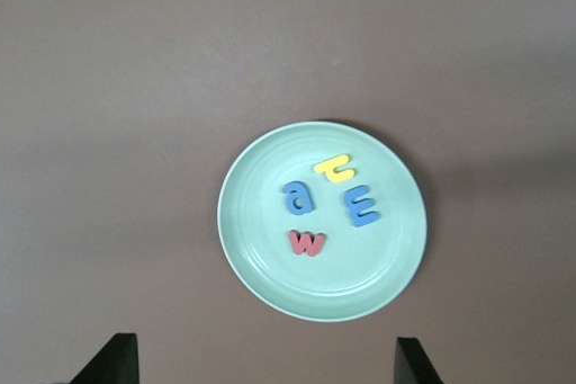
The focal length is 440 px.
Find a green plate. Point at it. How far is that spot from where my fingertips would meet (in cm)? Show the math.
Where the fingertips would meet: pixel (267, 358), depth ≈ 16.4 cm
Green plate: pixel (365, 262), depth ≈ 43.1 cm
Forward = object depth − fingertip depth = 43.1 − 16.4 = 26.7 cm
Right of the fingertips ≈ 8.0 cm
Down from the fingertips ≈ 0.6 cm
Total distance = √(forward² + right² + down²) = √(26.7² + 8.0² + 0.6²) = 27.9 cm
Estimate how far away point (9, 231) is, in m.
0.525
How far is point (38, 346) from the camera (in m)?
0.564
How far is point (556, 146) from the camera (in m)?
0.374
